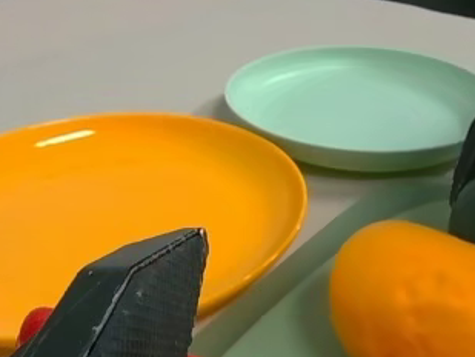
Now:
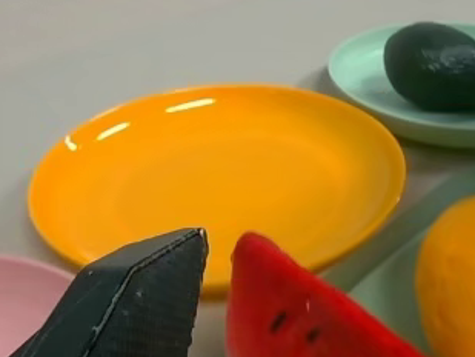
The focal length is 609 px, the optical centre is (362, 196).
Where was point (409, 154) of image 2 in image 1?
[310, 180]
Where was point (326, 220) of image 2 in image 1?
[219, 256]
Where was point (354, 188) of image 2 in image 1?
[250, 219]
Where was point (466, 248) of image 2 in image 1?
[366, 277]
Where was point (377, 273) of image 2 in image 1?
[281, 310]
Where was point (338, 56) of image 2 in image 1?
[236, 82]
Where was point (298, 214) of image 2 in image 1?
hidden
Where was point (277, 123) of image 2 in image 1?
[167, 154]
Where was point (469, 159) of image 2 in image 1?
[375, 183]
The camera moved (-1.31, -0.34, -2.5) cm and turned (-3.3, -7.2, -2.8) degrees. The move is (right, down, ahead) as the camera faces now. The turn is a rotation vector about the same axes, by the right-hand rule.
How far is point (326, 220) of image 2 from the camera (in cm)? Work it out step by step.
Match in image 1: (219, 256)
Lens distortion: small
Corrected for the turn = (219, 256) rotated by (3.3, 7.2, 2.8) degrees = (296, 215)
Disparity in x = 296 - 326 = -30 px
Pixels from centre = 296 - 362 = -66 px
Depth = (focal length * move right - pixels from centre * move ahead) / disparity = (609 * (-1.31) - (-66) * (-2.5)) / (-30) = (-797.79 - 165) / (-30) = -962.79 / (-30) = 32.1 cm
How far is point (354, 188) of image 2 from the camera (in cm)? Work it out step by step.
Match in image 1: (250, 219)
Lens distortion: small
Corrected for the turn = (250, 219) rotated by (3.3, 7.2, 2.8) degrees = (328, 180)
Disparity in x = 328 - 354 = -26 px
Pixels from centre = 328 - 362 = -34 px
Depth = (focal length * move right - pixels from centre * move ahead) / disparity = (609 * (-1.31) - (-34) * (-2.5)) / (-26) = (-797.79 - 85) / (-26) = -882.79 / (-26) = 34.0 cm
